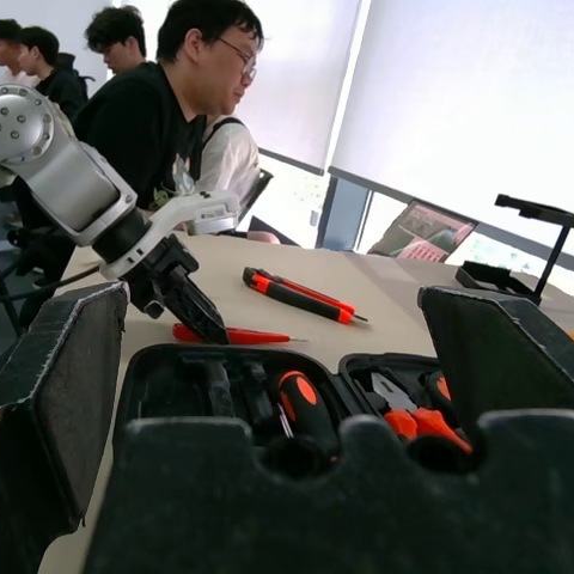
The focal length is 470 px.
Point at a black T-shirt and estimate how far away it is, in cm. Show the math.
Pixel: (134, 122)
Endpoints: (104, 85), (193, 185)
Apparent size = sqrt((193 - 104)^2 + (185 - 85)^2) = 134 px
Real size: about 27.4 cm
Depth = focal length * real size / apparent size = 470 * 27.4 / 134 = 96.1 cm
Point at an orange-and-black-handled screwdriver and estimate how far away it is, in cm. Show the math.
Pixel: (301, 401)
Endpoints: (290, 423), (325, 406)
Apparent size = sqrt((325 - 290)^2 + (423 - 406)^2) = 39 px
Real size: about 2.6 cm
Depth = focal length * real size / apparent size = 470 * 2.6 / 39 = 31.3 cm
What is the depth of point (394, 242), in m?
1.171
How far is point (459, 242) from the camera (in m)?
0.956
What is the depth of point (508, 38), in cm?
107.1
